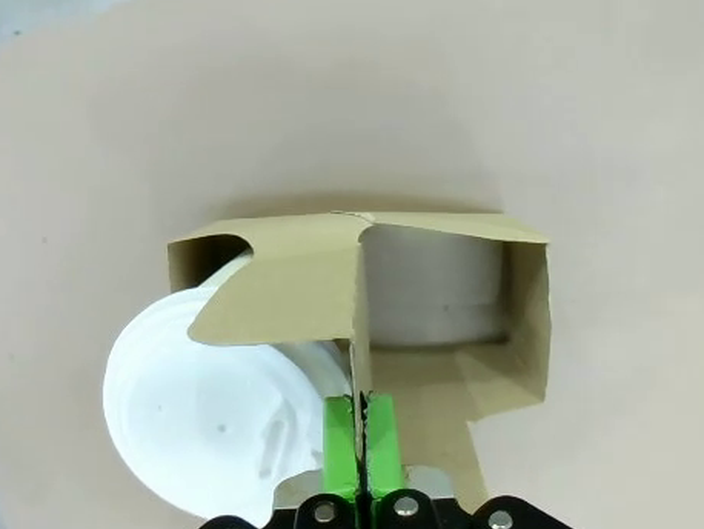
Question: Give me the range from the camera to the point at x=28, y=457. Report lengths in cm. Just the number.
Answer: 38.3

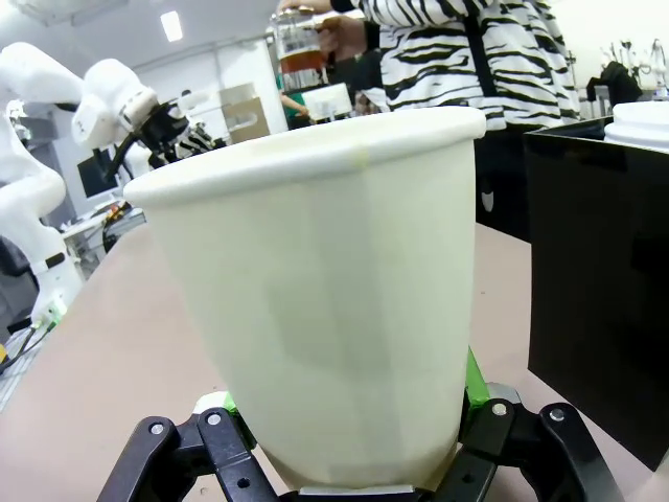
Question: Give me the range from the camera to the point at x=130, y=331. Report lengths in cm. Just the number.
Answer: 39.6

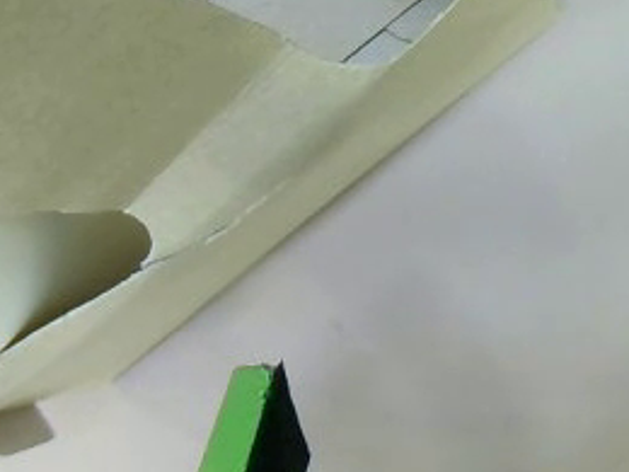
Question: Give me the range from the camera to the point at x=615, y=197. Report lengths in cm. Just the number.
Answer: 22.5

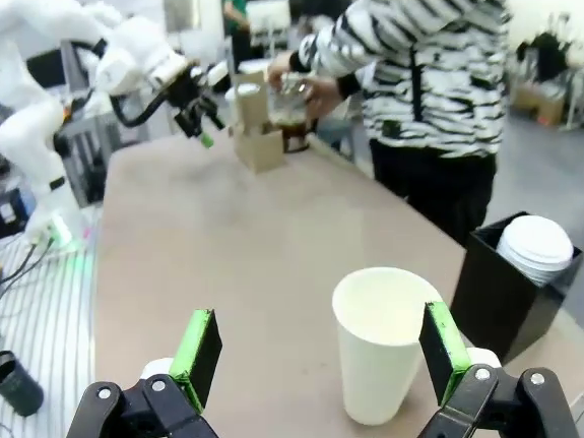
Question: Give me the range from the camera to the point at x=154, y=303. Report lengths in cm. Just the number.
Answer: 53.1

